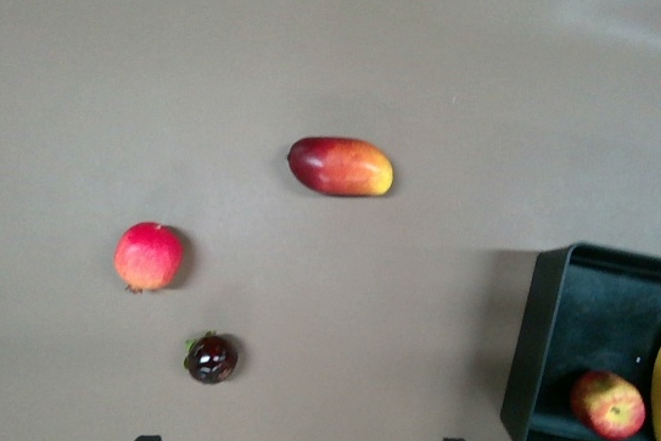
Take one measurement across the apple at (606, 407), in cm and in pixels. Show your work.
Actual size ≈ 6.6 cm
Edge pixels: (590, 428), (626, 382)
Apparent size = √((626 - 590)² + (428 - 382)²) = 58 px
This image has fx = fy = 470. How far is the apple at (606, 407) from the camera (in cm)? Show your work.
Depth = focal length · actual size / apparent size = 470 · 6.6 / 58 = 53.5 cm
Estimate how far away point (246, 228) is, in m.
0.589
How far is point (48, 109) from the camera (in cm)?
58.8
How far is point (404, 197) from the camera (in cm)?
57.7
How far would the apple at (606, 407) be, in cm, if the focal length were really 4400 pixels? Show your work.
Depth = focal length · actual size / apparent size = 4400 · 6.6 / 58 = 500.7 cm
